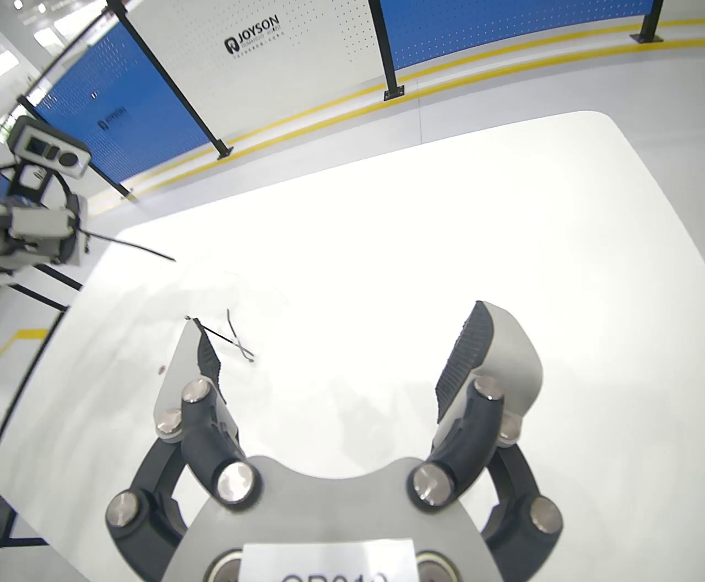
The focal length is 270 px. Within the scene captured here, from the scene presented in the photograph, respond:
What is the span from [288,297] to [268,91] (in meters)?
1.84

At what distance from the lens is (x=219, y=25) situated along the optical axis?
1.33 meters

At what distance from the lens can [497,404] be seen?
7.2 centimetres

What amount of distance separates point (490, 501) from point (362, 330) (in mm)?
164

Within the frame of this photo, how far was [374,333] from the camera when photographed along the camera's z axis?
0.27 m

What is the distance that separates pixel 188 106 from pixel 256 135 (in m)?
0.46

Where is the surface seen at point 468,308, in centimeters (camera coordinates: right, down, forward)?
(11.3, 2.1, 24.5)

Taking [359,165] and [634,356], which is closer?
[634,356]

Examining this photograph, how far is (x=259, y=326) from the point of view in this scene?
1.093ft

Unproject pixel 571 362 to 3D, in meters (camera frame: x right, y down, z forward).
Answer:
(0.170, 0.057, 0.192)

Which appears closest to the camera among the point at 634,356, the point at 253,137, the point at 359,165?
the point at 634,356

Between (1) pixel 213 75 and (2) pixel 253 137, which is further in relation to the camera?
(2) pixel 253 137

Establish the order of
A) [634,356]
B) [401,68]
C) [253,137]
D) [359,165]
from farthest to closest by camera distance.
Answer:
[253,137] > [401,68] > [359,165] > [634,356]

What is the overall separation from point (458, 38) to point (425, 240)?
180.1cm

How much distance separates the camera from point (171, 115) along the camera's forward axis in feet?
5.79

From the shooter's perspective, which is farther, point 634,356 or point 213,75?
point 213,75

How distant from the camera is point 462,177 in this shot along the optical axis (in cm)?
33.0

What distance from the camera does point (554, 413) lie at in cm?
18.1

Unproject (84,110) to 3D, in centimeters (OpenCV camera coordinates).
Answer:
(-184.6, -125.1, 171.5)

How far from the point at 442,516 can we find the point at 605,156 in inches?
15.35

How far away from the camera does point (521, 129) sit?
13.07 inches

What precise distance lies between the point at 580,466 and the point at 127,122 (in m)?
2.70

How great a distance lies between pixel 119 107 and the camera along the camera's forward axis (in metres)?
1.71
